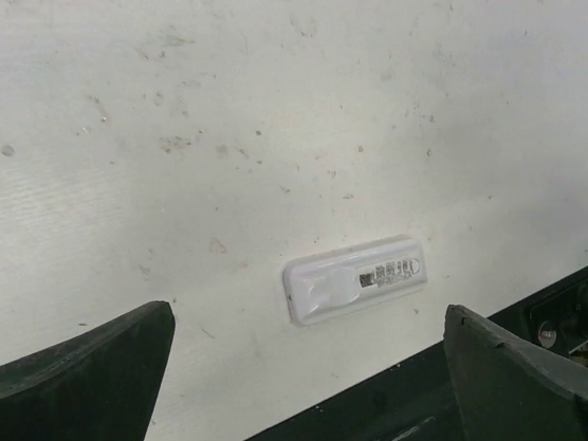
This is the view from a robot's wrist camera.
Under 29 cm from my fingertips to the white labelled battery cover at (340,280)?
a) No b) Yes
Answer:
b
